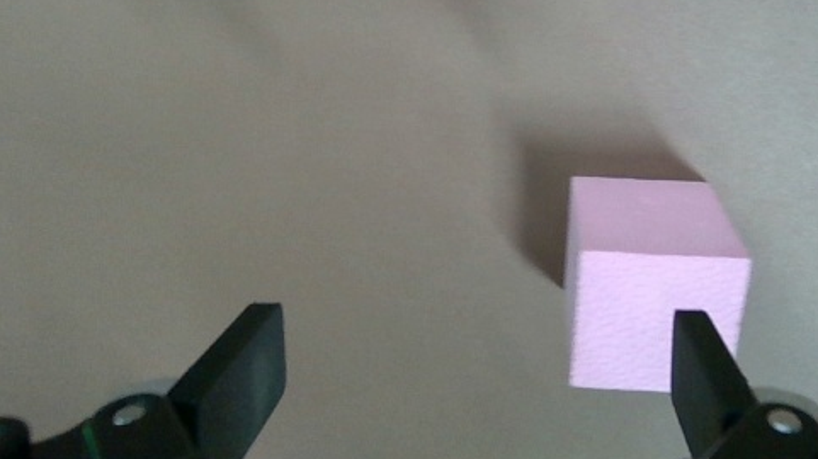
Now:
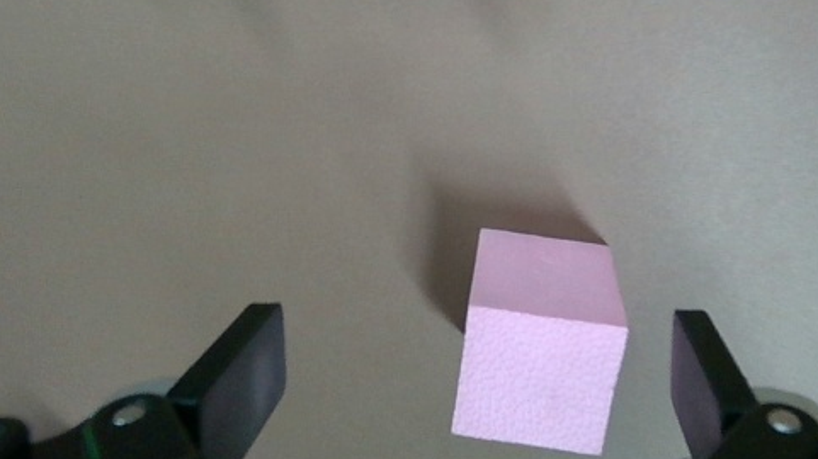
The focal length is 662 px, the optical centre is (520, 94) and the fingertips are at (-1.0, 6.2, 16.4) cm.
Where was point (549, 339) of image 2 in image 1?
[667, 279]
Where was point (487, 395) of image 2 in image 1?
[605, 342]
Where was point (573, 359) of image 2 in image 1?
[694, 297]
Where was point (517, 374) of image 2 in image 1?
[636, 318]
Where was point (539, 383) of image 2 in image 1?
[660, 325]
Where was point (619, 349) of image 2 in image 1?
[742, 282]
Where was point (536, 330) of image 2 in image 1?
[652, 270]
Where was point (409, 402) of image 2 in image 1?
[517, 360]
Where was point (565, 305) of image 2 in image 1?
[677, 242]
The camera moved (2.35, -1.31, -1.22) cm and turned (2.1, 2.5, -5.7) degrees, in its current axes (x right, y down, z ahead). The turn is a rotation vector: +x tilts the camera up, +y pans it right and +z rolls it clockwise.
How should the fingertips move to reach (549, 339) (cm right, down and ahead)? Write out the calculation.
Match in image 1: (667, 279)
Lens distortion: small
Without the rotation = (667, 279) rotated by (-2.1, -2.5, 5.7) degrees = (618, 316)
Parallax in x = 618 - 549 = 69 px
Pixels from centre = 618 - 520 = 98 px
Depth = (focal length × move right - pixels from centre × move ahead) / parallax = (662 × 2.35 - 98 × (-1.22)) / 69 = (1555.7 - (-119.56)) / 69 = 1675.26 / 69 = 24.3 cm
Right of the camera = (x - centre x) × depth / focal length = (549 - 520) × 24.3 / 662 = 1.1 cm
Down from the camera = (y - centre y) × depth / focal length = (339 - 94) × 24.3 / 662 = 9.0 cm
Offset = (right, down, depth) - fingertips = (1.1, 9.0, 24.3) - (-1.0, 6.2, 16.4) = (2.1, 2.8, 7.9) cm
Between the fingers? no
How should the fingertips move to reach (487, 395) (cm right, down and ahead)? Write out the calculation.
Match in image 1: (605, 342)
Lens distortion: small
Without the rotation = (605, 342) rotated by (-2.1, -2.5, 5.7) degrees = (550, 375)
Parallax in x = 550 - 487 = 63 px
Pixels from centre = 550 - 520 = 30 px
Depth = (focal length × move right - pixels from centre × move ahead) / parallax = (662 × 2.35 - 30 × (-1.22)) / 63 = (1555.7 - (-36.6)) / 63 = 1592.3 / 63 = 25.3 cm
Right of the camera ≈ -1.3 cm
Down from the camera ≈ 11.7 cm
Offset = (right, down, depth) - fingertips = (-1.3, 11.7, 25.3) - (-1.0, 6.2, 16.4) = (-0.3, 5.5, 8.9) cm
Between the fingers? no
